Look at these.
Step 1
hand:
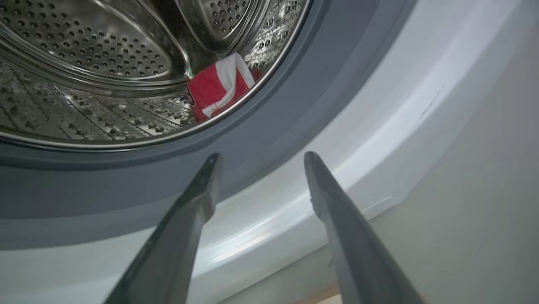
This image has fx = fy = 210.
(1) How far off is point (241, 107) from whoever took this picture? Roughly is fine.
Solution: About 22 cm from the camera.
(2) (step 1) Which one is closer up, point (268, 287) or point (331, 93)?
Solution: That would be point (331, 93).
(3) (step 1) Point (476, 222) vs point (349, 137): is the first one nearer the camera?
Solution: no
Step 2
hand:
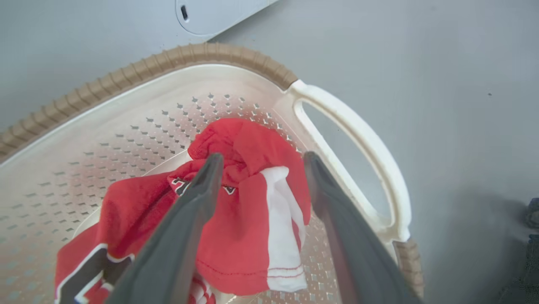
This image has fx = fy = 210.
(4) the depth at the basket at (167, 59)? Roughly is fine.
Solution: Maybe 13 cm.
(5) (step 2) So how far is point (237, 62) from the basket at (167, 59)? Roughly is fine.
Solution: approx 4 cm
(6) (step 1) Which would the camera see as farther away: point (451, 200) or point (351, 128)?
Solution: The farther one is point (451, 200).
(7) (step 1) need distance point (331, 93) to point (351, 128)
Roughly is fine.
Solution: Best guess: 4 cm.
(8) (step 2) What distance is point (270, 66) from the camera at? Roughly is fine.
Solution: It's about 14 cm away.
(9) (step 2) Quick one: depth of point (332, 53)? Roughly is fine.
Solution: About 32 cm.
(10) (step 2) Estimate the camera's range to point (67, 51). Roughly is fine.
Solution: It's about 15 cm away.
